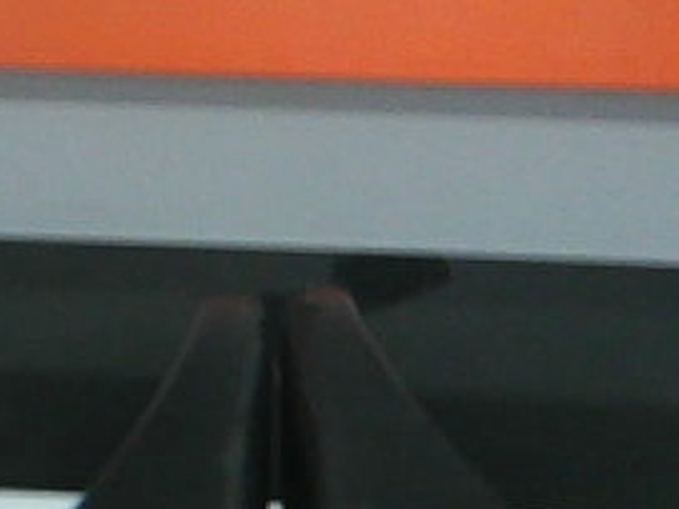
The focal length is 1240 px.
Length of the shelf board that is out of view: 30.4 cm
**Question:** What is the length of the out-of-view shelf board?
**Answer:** 30.4 cm

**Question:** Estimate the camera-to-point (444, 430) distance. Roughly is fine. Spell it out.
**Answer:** three hundred fifty-four millimetres

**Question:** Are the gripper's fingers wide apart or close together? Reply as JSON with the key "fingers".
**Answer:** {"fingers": "close together"}

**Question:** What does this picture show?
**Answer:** A blurry close-up shows two dark, tapering gripper fingers in front of a dark area, with a light grey band and an orange strip above them.

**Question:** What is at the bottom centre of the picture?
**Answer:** It is a pair of dark gripper fingers.

